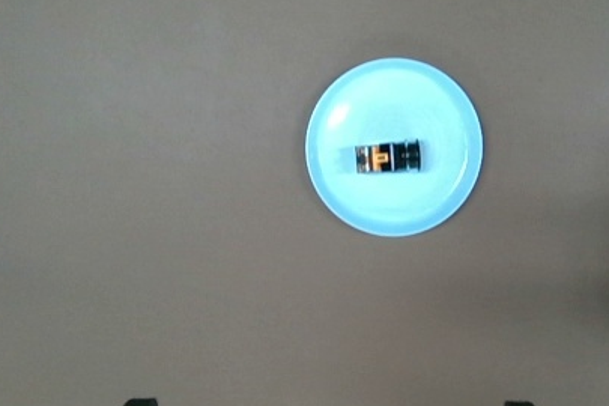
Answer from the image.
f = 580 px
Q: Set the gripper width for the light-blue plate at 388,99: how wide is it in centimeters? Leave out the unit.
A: 19
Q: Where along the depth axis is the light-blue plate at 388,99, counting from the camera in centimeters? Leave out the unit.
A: 62
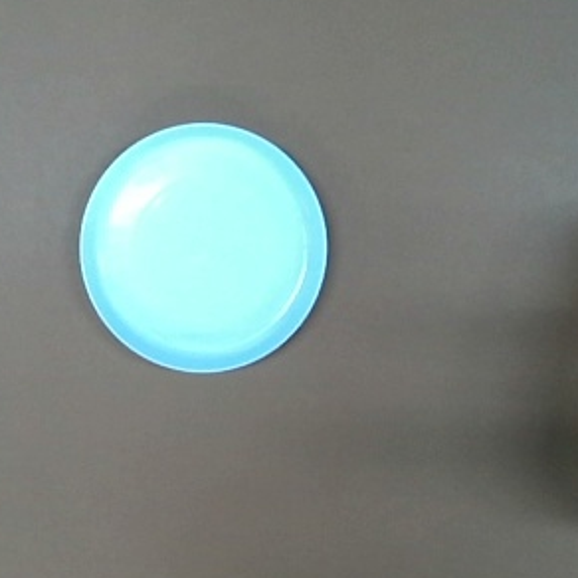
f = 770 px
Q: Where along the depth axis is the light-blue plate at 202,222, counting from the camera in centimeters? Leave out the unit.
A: 58
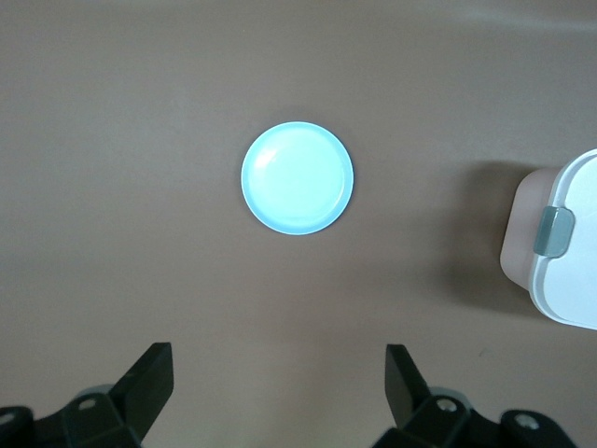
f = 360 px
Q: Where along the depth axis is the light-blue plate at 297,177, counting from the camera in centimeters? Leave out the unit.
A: 61
